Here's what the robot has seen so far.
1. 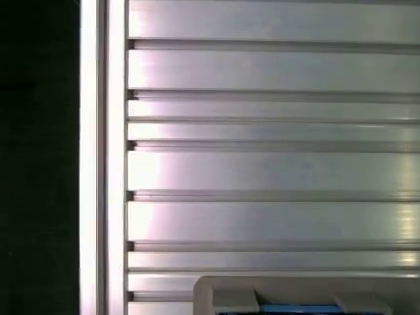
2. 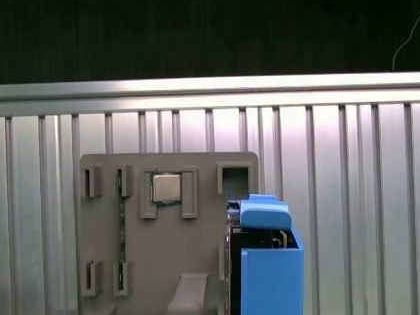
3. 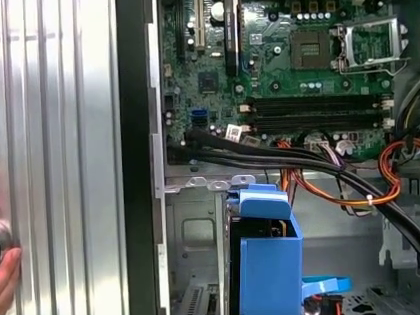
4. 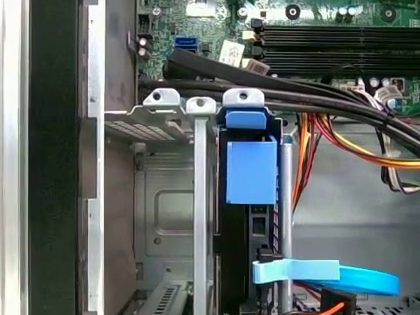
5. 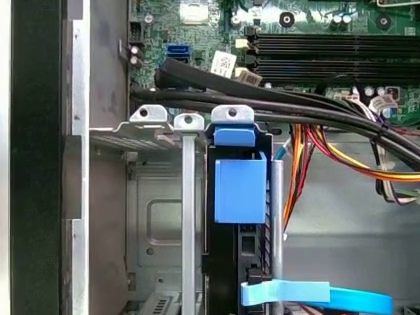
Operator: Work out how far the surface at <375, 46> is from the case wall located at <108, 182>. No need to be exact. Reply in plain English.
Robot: A string stretched from the surface at <375, 46> to the case wall located at <108, 182> would measure 22 centimeters.
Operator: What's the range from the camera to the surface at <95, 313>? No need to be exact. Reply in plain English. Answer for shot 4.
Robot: The surface at <95, 313> lies at roughly 16 centimeters from the camera.
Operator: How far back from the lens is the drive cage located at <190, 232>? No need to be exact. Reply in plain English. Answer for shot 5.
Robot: The drive cage located at <190, 232> appears at a camera distance of 17 centimeters.
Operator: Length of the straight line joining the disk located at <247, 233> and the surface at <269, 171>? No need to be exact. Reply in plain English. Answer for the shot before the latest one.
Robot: The direct distance between the disk located at <247, 233> and the surface at <269, 171> works out to 3 centimeters.
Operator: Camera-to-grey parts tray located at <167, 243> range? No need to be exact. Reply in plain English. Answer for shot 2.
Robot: In camera coordinates, the grey parts tray located at <167, 243> has a depth of 46 centimeters.
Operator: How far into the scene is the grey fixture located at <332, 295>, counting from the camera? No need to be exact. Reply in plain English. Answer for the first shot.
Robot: The z-distance from the camera to the grey fixture located at <332, 295> is 30 centimeters.
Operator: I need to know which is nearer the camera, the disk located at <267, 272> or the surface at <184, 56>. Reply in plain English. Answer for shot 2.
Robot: Of the disk located at <267, 272> and the surface at <184, 56>, the lower depth value goes to the disk located at <267, 272>.
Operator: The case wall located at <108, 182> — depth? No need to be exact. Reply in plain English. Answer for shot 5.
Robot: The camera is separated from the case wall located at <108, 182> by 26 centimeters.
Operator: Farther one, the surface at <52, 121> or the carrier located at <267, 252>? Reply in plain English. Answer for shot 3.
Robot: Given the surface at <52, 121> and the carrier located at <267, 252>, the farther one from the lens is the surface at <52, 121>.
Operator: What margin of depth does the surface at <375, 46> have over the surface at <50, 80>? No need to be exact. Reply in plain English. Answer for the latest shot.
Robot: Depth-wise, the surface at <375, 46> exceeds the surface at <50, 80> by 15 centimeters.
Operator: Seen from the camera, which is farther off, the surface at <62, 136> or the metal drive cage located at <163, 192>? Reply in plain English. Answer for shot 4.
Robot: Of the pair the surface at <62, 136> and the metal drive cage located at <163, 192>, the one farther out is the metal drive cage located at <163, 192>.
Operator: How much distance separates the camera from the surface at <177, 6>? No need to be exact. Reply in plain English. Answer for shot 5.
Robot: The camera is separated from the surface at <177, 6> by 31 centimeters.
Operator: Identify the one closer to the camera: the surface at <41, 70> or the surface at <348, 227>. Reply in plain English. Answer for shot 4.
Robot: Of the surface at <41, 70> and the surface at <348, 227>, the camera is closer to the surface at <41, 70>.
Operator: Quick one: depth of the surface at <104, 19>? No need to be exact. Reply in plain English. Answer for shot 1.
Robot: Relative to the camera, the surface at <104, 19> sits at a depth of 32 centimeters.
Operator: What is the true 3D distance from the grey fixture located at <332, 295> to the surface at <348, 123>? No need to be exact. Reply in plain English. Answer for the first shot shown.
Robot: A string stretched from the grey fixture located at <332, 295> to the surface at <348, 123> would measure 14 centimeters.
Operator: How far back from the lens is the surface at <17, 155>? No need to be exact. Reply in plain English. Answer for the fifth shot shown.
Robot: The surface at <17, 155> has a depth from the camera of 15 centimeters.
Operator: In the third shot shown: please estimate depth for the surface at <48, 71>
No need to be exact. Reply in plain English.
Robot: Looking through the camera, the surface at <48, 71> is about 45 centimeters away.
